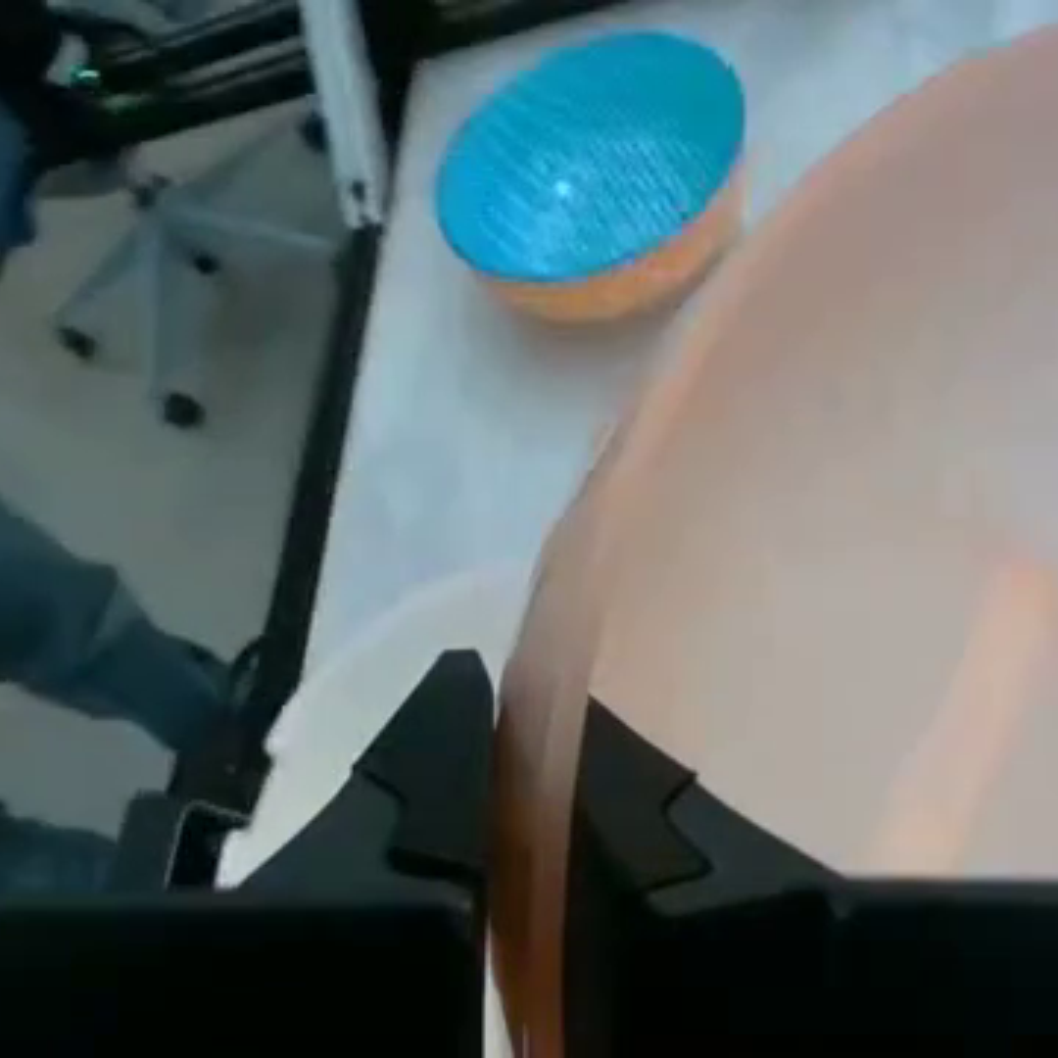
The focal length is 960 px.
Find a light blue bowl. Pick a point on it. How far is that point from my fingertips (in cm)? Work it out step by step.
Where the fingertips would meet: pixel (498, 696), depth ≈ 10.9 cm
Light blue bowl: pixel (592, 157), depth ≈ 41.0 cm
Forward = object depth - fingertip depth = 41.0 - 10.9 = 30.1 cm
Right of the fingertips ≈ 7.0 cm
Down from the fingertips ≈ -18.1 cm
Distance = √(forward² + right² + down²) = √(30.1² + 7.0² + (-18.1)²) = 35.8 cm
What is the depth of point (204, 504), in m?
1.652
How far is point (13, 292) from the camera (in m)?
2.216
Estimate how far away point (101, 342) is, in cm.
196.9
